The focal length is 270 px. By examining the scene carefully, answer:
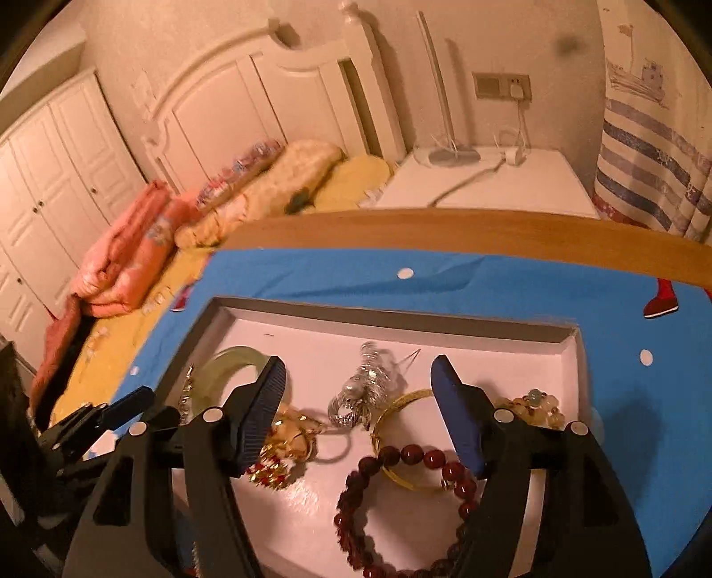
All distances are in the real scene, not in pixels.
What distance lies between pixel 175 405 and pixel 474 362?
9.63 inches

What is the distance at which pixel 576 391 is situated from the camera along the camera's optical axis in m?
0.102

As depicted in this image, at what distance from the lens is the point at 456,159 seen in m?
0.656

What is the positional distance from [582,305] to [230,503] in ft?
0.734

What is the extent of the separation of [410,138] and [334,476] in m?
0.945

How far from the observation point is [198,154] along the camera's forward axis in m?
1.128

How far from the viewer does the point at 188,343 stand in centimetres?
21.3

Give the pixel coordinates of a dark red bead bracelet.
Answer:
(400,458)

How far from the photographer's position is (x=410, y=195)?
23.78 inches

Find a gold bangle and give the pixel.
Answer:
(402, 400)

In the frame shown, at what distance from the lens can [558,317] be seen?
0.504ft

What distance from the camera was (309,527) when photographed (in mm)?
113

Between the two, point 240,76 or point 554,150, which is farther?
point 240,76

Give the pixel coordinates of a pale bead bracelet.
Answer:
(534, 405)

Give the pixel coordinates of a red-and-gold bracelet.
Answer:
[285, 449]

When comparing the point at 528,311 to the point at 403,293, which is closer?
the point at 528,311

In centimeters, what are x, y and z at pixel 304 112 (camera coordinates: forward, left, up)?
(81.6, 19.2, 65.5)

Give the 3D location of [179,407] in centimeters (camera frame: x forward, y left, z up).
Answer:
(18.7, 15.5, -9.8)

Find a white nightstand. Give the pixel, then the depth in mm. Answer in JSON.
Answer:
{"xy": [489, 177], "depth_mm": 572}

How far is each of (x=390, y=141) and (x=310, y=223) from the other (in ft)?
2.103

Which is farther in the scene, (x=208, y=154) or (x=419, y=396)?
(x=208, y=154)

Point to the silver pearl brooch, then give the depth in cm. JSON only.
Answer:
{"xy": [363, 391], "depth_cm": 15.4}

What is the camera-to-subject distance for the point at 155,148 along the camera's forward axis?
1.180 m
